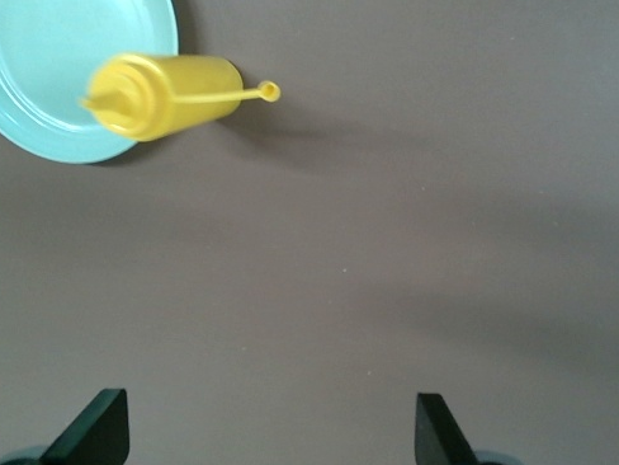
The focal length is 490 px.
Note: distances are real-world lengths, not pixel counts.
**Question:** Length of the straight line joining the point at (78, 123) and the point at (456, 297)? Reply in plain English.
**Answer:** Close to 35.8 cm.

**Question:** The point at (379, 330) is how far from the point at (606, 408)? Reply in plain English.
**Answer:** Around 21.5 cm, point to point.

**Question:** Compute the depth of the point at (456, 297) in camera coordinates. Reply in plain English.
**Answer:** About 42.6 cm.

**Question:** Between the point at (98, 40) and the point at (297, 99), what's the distance? Reply in plain English.
**Answer:** Estimated: 16.8 cm.

